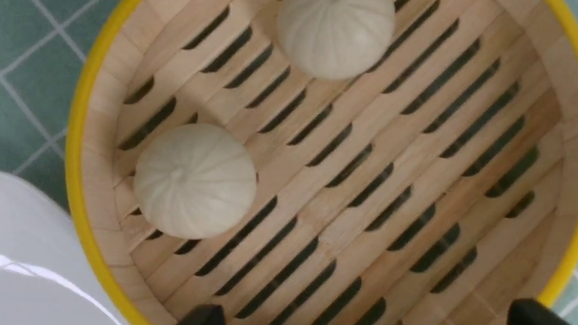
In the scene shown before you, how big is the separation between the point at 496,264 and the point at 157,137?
0.536 feet

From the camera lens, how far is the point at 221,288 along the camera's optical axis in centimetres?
28.1

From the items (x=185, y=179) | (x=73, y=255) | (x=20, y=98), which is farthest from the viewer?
(x=20, y=98)

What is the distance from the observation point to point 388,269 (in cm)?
27.4

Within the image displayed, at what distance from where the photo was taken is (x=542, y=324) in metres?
0.096

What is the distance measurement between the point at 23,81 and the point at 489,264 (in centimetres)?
26.7

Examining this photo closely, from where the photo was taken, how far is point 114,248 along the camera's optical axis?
0.262 metres

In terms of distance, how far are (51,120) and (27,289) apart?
0.091 m

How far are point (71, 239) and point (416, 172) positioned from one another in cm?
17.8

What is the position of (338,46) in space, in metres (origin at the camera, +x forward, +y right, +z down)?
(0.257, 0.022, -0.051)

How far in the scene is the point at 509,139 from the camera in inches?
10.79

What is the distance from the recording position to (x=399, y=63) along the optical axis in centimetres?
29.0

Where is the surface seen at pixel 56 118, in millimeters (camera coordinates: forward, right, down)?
(332, -126, -23)

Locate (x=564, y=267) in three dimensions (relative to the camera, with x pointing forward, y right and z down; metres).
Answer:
(0.229, 0.114, 0.043)

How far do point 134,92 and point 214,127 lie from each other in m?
0.052

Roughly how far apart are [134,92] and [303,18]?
9.1cm

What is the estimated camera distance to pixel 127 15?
0.269 metres

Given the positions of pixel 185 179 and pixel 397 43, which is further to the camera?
pixel 397 43

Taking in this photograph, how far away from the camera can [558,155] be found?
0.250 m

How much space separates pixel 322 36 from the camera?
0.259 metres

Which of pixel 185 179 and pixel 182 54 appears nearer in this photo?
pixel 185 179

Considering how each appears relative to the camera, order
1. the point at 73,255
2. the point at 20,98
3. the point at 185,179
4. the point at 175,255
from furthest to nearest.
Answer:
the point at 20,98, the point at 73,255, the point at 175,255, the point at 185,179

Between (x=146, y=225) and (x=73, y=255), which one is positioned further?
(x=73, y=255)
